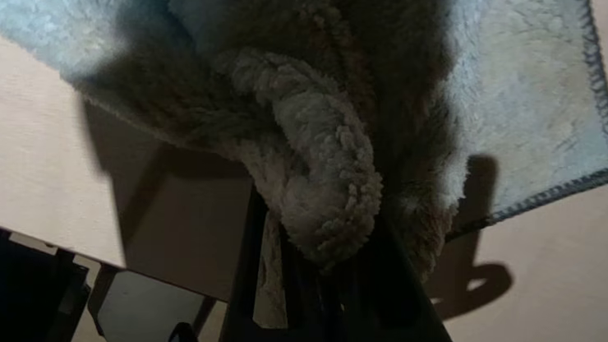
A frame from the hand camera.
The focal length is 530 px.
Q: Please compare the spot at pixel 527,80 and the pale fluffy cloth near 320,46 and say which is nearer to the camera.
A: the pale fluffy cloth near 320,46
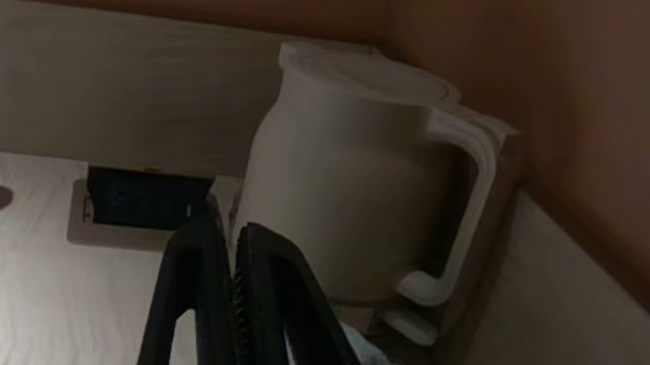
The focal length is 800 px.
Q: Please compare the spot at pixel 9,183 and the spot at pixel 302,126 and say which is nearer to the camera.
A: the spot at pixel 302,126
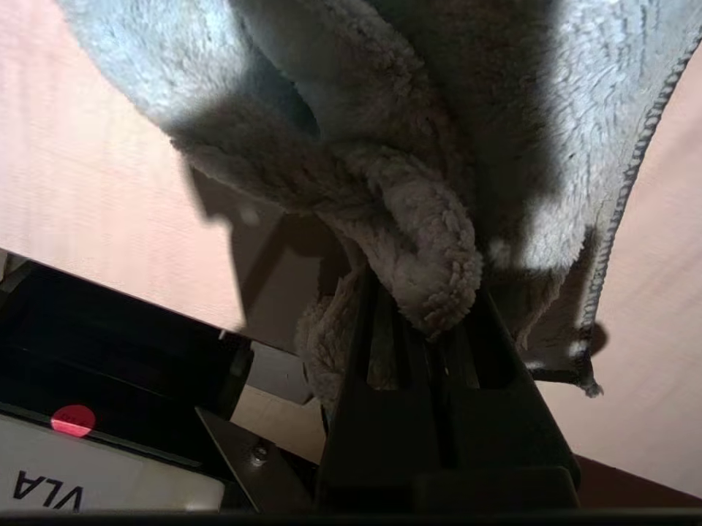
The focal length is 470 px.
Q: Please compare the spot at pixel 45,483 and the spot at pixel 698,245 and say which is nearer to the camera.
A: the spot at pixel 698,245
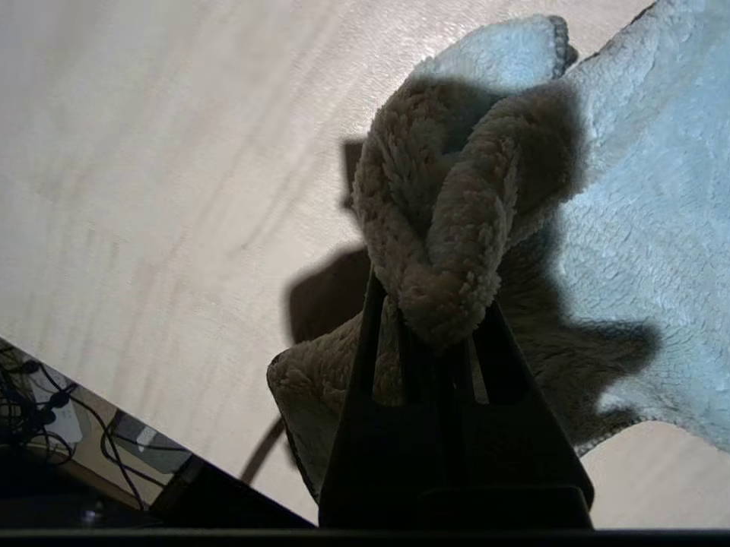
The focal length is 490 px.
Q: Please compare the spot at pixel 538,262 and the spot at pixel 709,472 and say which is nearer to the camera.
A: the spot at pixel 538,262
